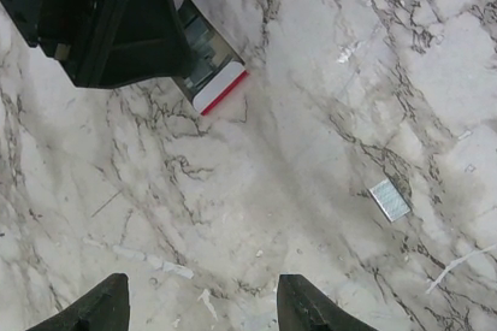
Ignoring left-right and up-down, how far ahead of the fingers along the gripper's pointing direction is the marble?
14 centimeters.
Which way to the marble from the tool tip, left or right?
Right.
